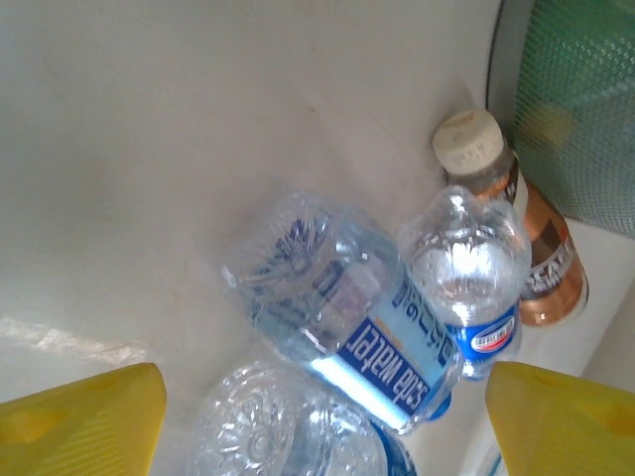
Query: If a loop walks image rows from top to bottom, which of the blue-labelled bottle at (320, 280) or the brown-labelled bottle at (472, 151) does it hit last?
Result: the blue-labelled bottle
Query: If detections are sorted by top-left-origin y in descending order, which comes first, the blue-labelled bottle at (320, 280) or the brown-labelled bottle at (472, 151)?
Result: the blue-labelled bottle
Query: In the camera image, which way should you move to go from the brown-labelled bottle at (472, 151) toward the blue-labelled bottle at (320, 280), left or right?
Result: left
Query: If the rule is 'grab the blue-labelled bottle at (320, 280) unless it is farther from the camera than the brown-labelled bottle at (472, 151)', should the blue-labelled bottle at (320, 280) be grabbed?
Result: yes
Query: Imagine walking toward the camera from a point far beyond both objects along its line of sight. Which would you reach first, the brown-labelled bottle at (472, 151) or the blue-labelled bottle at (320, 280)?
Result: the brown-labelled bottle
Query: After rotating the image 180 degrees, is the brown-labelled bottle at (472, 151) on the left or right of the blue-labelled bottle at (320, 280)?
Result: left
